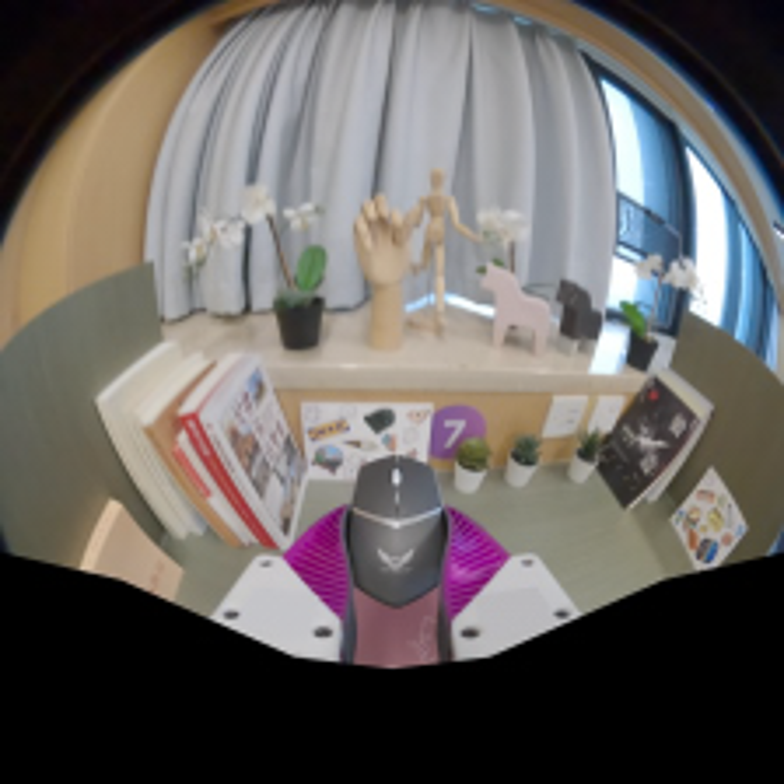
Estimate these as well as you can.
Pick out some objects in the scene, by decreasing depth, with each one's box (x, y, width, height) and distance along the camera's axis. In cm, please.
purple round sign: [430, 406, 56, 52], 52.1 cm
pink horse figurine: [483, 262, 67, 92], 51.6 cm
small potted plant: [504, 434, 38, 52], 51.2 cm
small potted plant: [567, 430, 39, 53], 50.8 cm
sticker sheet: [301, 402, 133, 78], 50.5 cm
white orchid plant: [476, 206, 52, 67], 50.0 cm
small potted plant: [455, 438, 35, 56], 49.4 cm
wooden mannequin figure: [406, 168, 74, 164], 49.0 cm
wooden hand model: [354, 196, 59, 154], 42.1 cm
book: [178, 354, 126, 196], 33.3 cm
white orchid plant: [182, 186, 144, 122], 33.0 cm
book: [136, 357, 106, 189], 28.0 cm

